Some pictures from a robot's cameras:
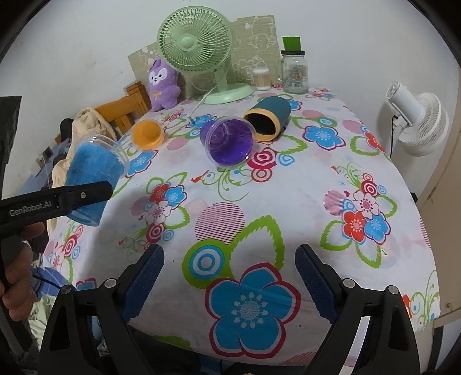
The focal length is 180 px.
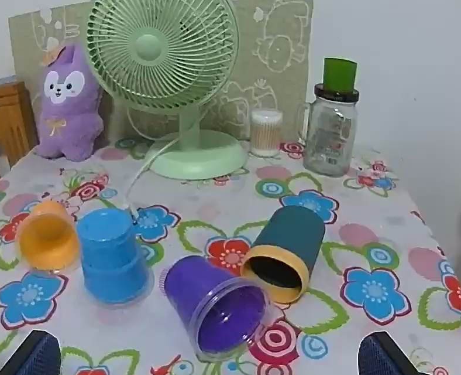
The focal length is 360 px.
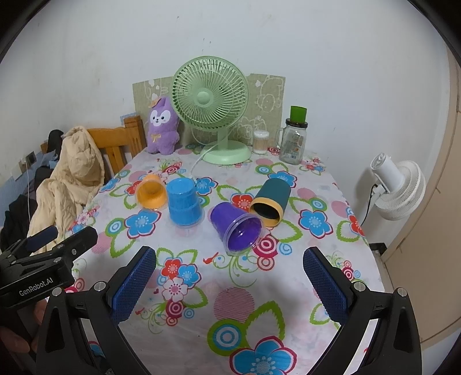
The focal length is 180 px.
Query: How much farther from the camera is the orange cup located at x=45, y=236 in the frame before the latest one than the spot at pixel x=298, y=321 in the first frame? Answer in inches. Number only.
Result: 11
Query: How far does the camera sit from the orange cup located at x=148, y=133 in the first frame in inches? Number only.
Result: 15
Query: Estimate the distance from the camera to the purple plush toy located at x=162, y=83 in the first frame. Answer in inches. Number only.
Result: 20
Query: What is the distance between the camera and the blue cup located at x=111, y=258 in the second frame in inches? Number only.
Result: 12
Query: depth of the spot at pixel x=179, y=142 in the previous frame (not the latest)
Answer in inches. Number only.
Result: 24
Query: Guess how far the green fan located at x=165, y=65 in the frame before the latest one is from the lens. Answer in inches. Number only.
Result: 17
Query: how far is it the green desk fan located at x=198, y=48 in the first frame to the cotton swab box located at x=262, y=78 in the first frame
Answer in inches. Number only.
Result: 9
